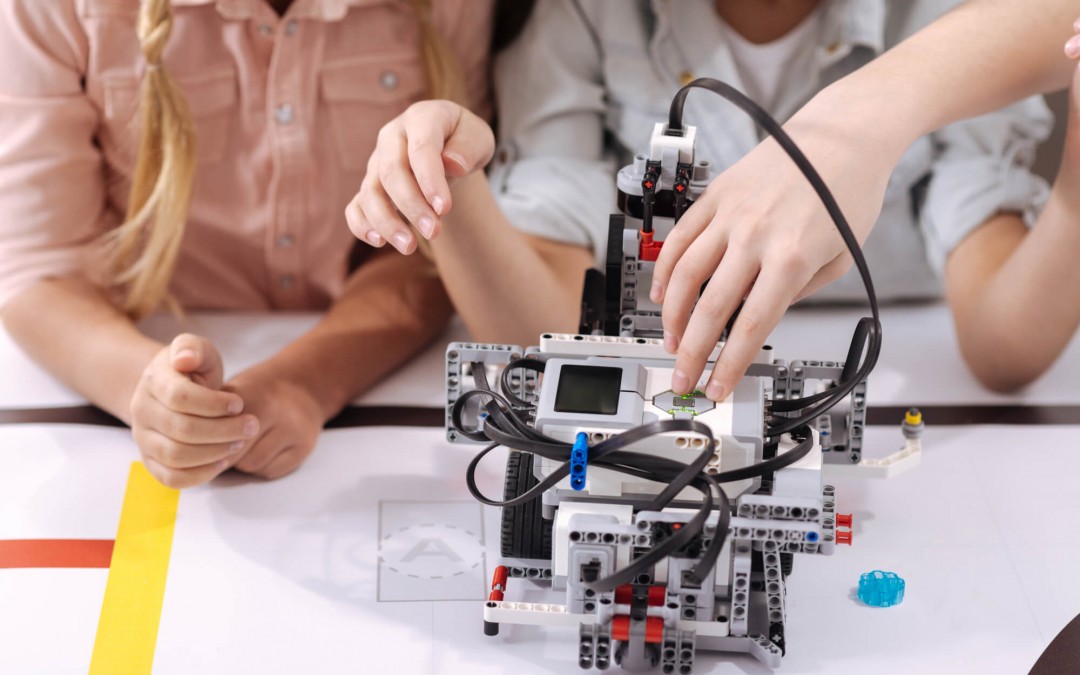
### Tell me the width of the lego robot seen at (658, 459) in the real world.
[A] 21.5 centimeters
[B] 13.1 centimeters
[A]

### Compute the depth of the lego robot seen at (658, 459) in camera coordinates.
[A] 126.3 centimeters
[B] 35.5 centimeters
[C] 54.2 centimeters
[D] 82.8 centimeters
[D]

